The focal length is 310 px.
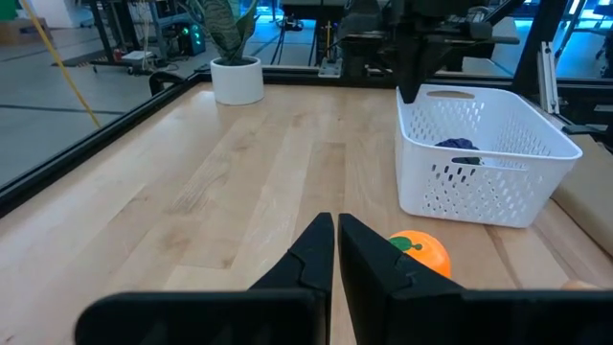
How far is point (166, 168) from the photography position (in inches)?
15.84

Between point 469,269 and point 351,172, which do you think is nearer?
point 469,269

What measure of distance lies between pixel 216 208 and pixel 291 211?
81mm

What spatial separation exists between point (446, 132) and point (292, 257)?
0.428 m

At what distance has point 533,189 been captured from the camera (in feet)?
0.898

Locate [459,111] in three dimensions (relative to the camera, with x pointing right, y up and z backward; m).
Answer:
(0.209, 0.088, -0.429)

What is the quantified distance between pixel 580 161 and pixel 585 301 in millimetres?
480

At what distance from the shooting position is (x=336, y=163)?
1.365ft

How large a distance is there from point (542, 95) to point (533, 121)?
1.150 ft

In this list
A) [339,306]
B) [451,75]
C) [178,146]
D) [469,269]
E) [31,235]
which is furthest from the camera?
[451,75]

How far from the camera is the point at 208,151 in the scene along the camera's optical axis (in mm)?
442

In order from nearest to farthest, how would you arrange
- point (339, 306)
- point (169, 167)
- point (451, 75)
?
point (339, 306)
point (169, 167)
point (451, 75)

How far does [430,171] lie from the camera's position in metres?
0.284

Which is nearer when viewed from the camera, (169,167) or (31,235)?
(31,235)

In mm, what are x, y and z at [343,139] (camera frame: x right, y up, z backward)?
(53, 55, -479)

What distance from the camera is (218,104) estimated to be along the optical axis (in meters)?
0.601

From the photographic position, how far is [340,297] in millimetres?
242

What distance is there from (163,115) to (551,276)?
0.580 meters

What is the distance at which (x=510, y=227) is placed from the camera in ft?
1.013

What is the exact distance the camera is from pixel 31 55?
426.3 centimetres

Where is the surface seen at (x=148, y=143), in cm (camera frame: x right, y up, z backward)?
(-23.8, 4.8, -45.9)

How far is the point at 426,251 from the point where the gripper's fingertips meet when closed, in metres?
0.142

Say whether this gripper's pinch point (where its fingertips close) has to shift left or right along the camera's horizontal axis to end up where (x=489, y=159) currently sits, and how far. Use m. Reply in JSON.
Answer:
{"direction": "right", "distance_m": 0.146}

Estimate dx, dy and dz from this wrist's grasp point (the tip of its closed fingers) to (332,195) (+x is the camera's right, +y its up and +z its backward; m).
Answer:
(0.017, -0.004, -0.245)

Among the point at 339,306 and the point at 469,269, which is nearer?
the point at 339,306

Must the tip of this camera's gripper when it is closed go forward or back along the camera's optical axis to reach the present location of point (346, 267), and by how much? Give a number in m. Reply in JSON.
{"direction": "back", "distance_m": 0.018}
